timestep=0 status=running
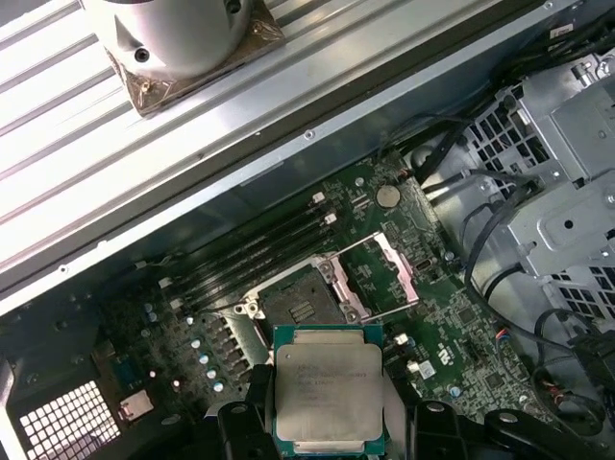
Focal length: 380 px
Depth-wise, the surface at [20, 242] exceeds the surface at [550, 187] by 9.5 centimeters.
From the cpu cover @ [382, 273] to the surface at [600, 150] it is 17.7 centimeters.
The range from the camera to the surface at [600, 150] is 25.2 centimeters.
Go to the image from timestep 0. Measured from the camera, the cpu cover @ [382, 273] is 33.0 centimeters away.
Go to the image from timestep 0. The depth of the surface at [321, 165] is 29.2 centimeters.
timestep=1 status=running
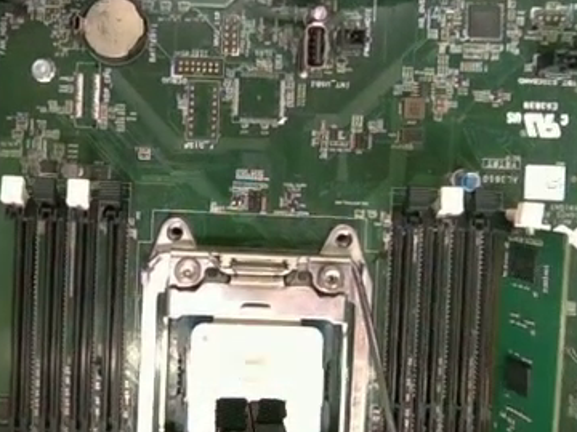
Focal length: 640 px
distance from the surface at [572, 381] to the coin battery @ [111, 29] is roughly 19.3 centimeters
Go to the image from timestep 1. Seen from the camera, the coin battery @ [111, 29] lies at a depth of 19.7 centimeters.
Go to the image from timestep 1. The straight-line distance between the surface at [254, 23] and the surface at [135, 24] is 3.9 centimeters.
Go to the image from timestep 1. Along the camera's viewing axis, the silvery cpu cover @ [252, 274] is 20.7 centimeters out.
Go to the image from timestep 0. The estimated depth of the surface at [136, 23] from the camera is 29.6 centimeters.
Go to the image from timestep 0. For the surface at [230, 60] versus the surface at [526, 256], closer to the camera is the surface at [526, 256].
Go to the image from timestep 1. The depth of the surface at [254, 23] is 20.8 centimeters.
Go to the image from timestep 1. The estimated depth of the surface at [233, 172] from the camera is 21.0 centimeters.
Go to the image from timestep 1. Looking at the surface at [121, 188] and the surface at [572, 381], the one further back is the surface at [572, 381].
